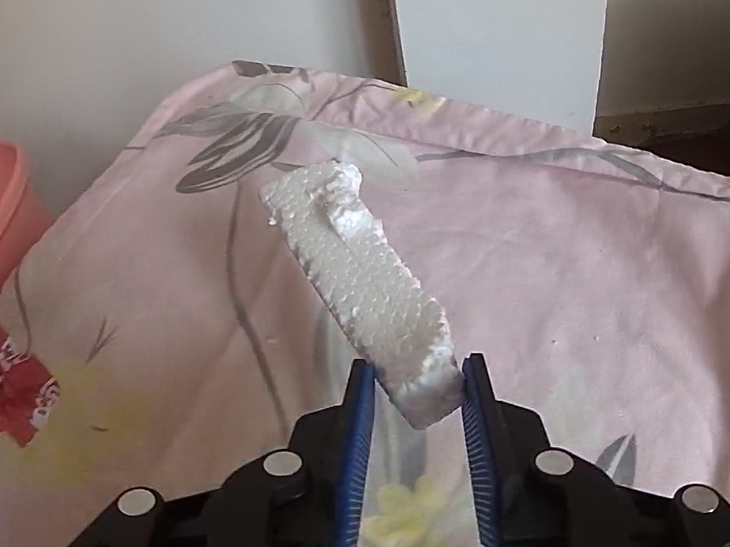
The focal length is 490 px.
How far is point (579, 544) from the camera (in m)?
0.059
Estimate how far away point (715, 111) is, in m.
0.968
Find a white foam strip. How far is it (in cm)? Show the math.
Pixel: (336, 241)
Endpoints: (332, 314), (407, 269)
Apparent size = sqrt((407 - 332)**2 + (314 - 269)**2) = 87 px
Physical size ~ 2.5 cm
Distance from the camera = focal length * physical size / apparent size = 490 * 2.5 / 87 = 14.1 cm
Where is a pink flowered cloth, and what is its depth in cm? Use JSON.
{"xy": [671, 312], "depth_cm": 17.2}
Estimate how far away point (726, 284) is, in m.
0.170
